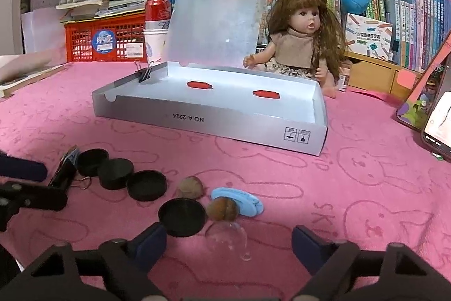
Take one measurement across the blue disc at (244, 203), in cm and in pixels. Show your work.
Physical size ~ 4.1 cm
Endpoints: (213, 189), (262, 212)
Size in pixels = sqrt((262 - 213)**2 + (212 - 189)**2) = 54 px
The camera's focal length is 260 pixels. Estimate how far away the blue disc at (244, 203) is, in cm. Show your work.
Depth = focal length * physical size / size in pixels = 260 * 4.1 / 54 = 19.7 cm
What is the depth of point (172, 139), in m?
0.282
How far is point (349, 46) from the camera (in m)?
0.531
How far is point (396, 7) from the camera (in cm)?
44.8
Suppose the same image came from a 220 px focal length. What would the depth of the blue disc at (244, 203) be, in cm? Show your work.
Depth = focal length * physical size / size in pixels = 220 * 4.1 / 54 = 16.7 cm
